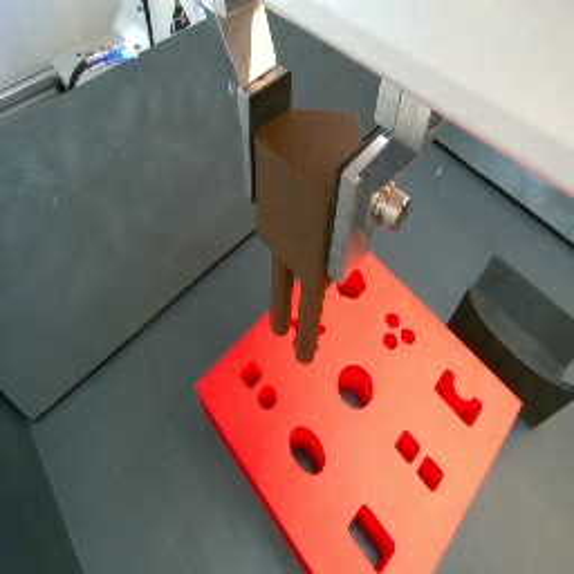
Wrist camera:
Give me the depth of the point at (x=346, y=395).
=> 38.4 centimetres
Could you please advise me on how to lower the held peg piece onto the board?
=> Align its prongs with matching holes first.
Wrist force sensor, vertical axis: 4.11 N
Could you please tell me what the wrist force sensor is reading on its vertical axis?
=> The wrist force sensor reads 4.11 N on its vertical axis.
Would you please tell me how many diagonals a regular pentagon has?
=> Five diagonals.
Order the point at (x=202, y=485) and the point at (x=355, y=241) by distance to the camera: which is closest?
=> the point at (x=355, y=241)
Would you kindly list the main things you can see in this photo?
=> There is a metal gripper holding a brown pronged piece, a red board with holes, a dark block with a curved side, and grey panels.
Are the camera and the red block at pixel (x=359, y=460) separated by more than 21 centimetres? (Y/N)
=> Y
What's the distance to the point at (x=23, y=133) from the camera position?
=> 35.1 centimetres
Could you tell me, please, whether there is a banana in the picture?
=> No, there isn't.
